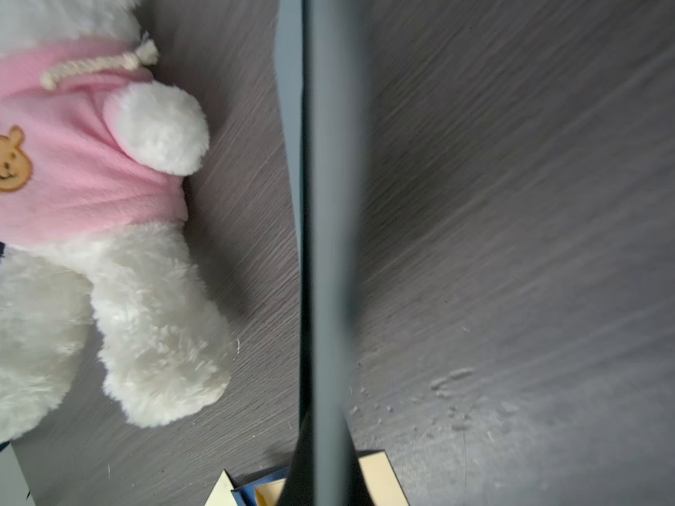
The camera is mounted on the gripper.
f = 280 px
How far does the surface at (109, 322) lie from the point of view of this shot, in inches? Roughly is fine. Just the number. 6
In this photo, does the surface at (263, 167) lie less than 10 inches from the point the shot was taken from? yes
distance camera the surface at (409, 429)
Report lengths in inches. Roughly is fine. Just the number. 6
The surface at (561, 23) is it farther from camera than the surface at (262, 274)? no
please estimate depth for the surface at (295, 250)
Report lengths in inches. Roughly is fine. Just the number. 7
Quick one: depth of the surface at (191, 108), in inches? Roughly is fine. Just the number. 6
